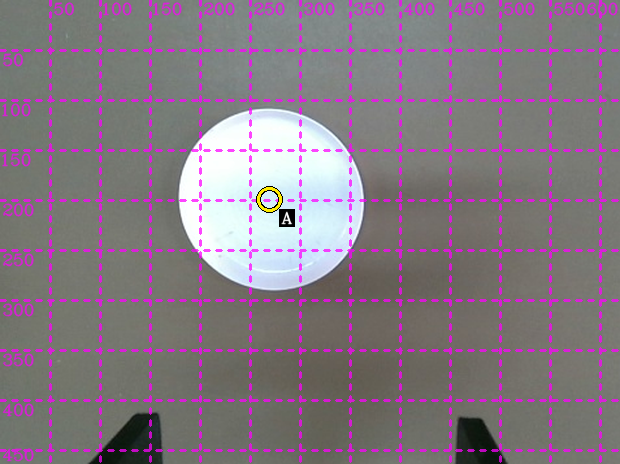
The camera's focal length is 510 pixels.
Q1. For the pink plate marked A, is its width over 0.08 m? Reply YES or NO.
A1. YES

